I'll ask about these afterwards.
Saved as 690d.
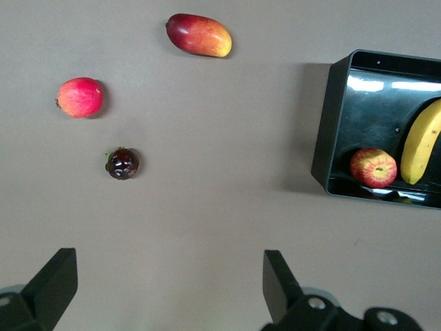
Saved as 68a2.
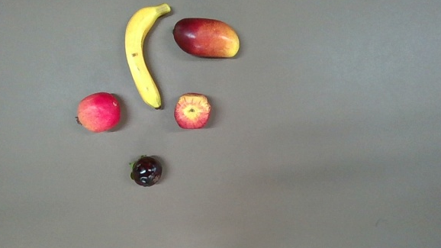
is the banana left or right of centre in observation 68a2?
Left
